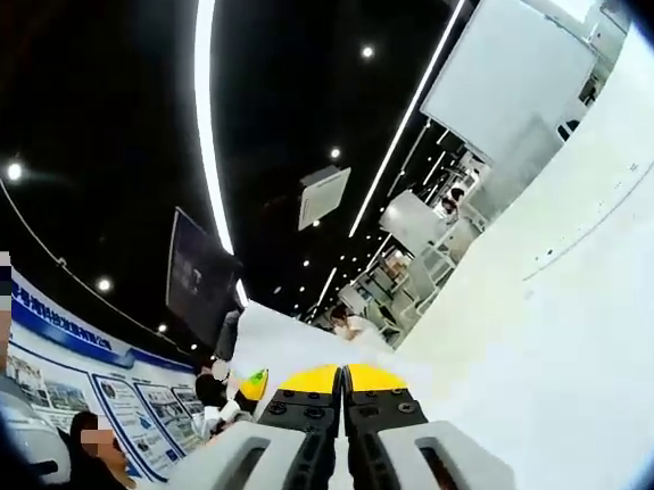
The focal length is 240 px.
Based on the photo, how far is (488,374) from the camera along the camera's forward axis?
19.1cm

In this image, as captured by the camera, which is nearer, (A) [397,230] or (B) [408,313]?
(B) [408,313]

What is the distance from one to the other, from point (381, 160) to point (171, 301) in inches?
167.95

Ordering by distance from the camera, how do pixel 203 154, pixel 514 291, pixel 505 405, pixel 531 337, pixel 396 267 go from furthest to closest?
pixel 396 267
pixel 203 154
pixel 514 291
pixel 531 337
pixel 505 405

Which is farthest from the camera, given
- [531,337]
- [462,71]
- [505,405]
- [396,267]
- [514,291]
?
[396,267]

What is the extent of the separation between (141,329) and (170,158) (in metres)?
2.780

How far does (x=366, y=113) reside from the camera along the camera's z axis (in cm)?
317.7

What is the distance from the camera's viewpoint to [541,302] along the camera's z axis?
0.191 meters

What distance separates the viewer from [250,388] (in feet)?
0.916

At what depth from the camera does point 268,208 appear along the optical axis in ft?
10.997

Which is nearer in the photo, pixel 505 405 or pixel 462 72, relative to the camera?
pixel 505 405

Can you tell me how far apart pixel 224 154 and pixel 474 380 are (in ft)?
8.724

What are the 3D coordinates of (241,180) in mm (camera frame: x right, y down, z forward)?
(-1021, -779, 2675)

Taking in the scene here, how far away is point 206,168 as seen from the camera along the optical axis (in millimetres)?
1774

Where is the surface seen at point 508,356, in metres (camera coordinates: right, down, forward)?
(0.196, 0.119, 0.183)

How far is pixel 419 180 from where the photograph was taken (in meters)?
5.299

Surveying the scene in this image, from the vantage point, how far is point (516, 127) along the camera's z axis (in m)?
0.720

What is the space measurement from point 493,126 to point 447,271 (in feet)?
8.248

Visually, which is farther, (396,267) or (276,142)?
(396,267)

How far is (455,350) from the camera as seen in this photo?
317 mm

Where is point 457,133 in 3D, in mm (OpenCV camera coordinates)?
(614, -547, 938)

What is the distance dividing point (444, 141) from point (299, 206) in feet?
6.871

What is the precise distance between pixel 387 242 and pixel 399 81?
3.357 m
